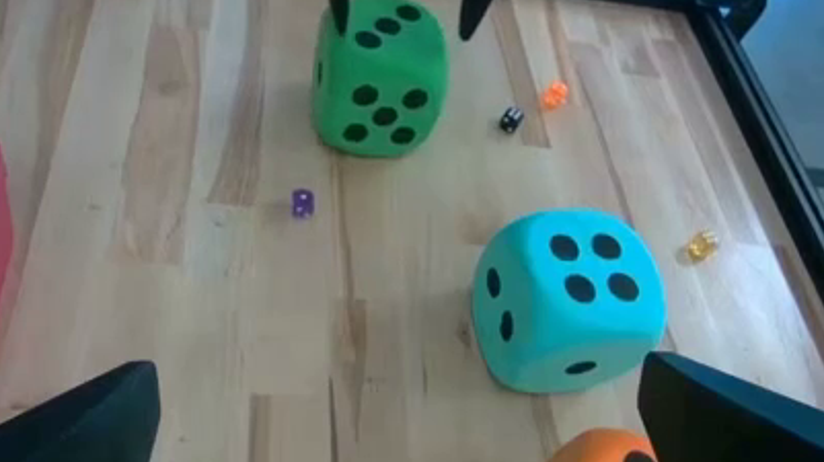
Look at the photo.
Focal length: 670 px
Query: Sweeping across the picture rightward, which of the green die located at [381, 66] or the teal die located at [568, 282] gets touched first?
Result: the green die
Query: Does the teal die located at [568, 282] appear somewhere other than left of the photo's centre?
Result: yes
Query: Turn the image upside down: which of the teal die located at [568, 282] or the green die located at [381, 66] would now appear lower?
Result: the green die
